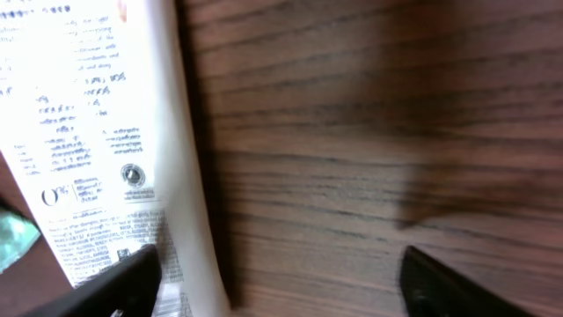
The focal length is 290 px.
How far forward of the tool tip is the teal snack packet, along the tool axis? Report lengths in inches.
approximately 3.0 inches
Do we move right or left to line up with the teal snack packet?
left
